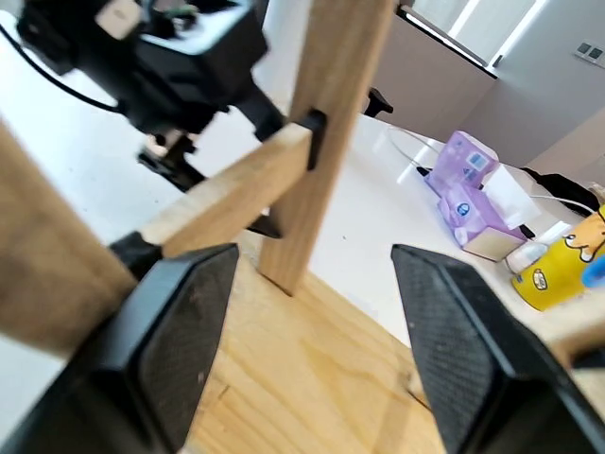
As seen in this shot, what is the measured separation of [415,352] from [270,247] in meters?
0.16

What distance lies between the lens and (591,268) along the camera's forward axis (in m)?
0.38

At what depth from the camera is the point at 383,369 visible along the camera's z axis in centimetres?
24.9

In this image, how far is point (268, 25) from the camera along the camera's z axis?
445mm

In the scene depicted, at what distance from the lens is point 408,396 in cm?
24.2

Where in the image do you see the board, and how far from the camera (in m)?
(312, 378), 0.216 m

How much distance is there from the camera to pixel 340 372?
0.23m

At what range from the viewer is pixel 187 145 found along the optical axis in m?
0.16

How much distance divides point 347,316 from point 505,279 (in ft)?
1.17

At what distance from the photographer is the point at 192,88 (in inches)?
4.51

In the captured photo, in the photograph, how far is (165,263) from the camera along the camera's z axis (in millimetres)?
74

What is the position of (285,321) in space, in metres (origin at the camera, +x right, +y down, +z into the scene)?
(-0.019, 0.067, 0.238)

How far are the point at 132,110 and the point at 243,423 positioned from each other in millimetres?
189

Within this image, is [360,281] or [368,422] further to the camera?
[360,281]

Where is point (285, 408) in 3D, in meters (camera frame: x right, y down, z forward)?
(-0.015, 0.113, 0.195)

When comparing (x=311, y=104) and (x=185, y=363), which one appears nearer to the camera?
(x=185, y=363)

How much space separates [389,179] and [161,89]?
478 millimetres

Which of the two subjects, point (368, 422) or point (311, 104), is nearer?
point (311, 104)
